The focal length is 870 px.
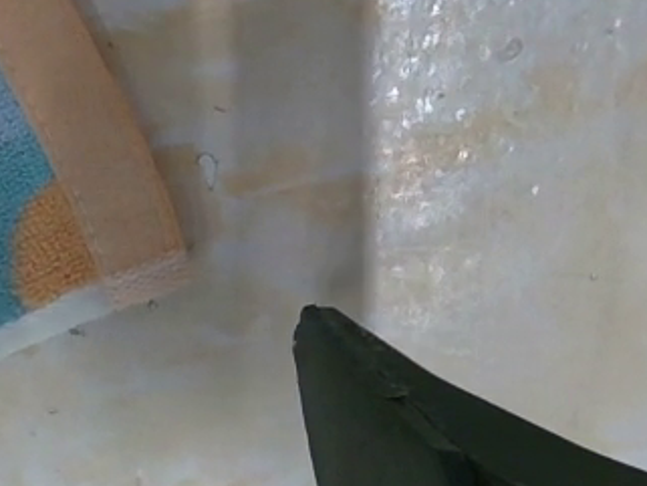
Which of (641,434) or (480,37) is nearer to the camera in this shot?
(480,37)

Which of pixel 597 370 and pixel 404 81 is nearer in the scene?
pixel 404 81

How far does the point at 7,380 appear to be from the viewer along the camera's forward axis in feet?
0.527

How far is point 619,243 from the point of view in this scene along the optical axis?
6.47 inches

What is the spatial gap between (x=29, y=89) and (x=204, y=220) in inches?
1.50

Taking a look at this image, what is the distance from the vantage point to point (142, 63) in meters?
0.141

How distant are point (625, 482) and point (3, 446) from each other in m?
0.123

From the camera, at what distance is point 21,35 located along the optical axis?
13.5 centimetres

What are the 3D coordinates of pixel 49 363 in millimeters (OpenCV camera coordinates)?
(-52, 23, 160)

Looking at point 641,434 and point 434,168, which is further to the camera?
point 641,434

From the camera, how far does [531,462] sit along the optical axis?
8.7cm

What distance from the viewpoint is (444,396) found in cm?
10.7

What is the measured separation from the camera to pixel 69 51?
13.7 centimetres

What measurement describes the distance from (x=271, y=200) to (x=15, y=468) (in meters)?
0.076

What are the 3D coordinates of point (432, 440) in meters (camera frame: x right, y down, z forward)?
(0.010, 0.020, 0.094)

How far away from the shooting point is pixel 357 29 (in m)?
0.144

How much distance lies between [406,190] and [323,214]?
0.015 metres

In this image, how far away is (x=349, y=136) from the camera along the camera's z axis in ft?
0.493

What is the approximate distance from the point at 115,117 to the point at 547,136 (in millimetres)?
72

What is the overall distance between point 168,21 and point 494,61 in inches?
2.10

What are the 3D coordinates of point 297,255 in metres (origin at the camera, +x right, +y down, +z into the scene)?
(-0.005, 0.002, 0.158)
